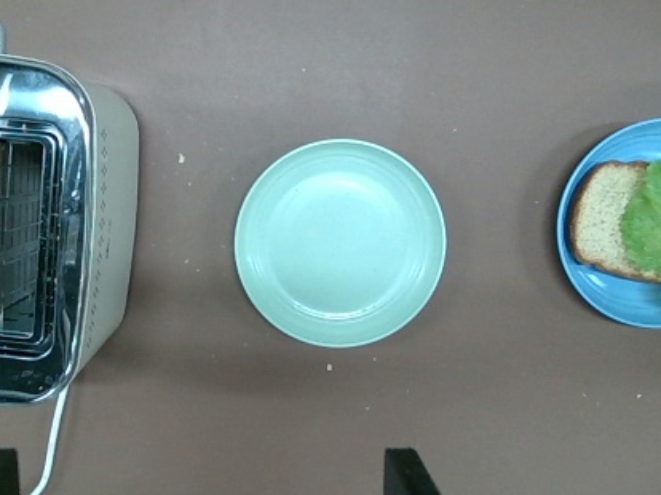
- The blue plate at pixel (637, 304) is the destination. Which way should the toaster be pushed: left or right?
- Right.
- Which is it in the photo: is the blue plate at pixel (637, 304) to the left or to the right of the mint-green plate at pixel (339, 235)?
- Right.
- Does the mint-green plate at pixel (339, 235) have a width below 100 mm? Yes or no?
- No.
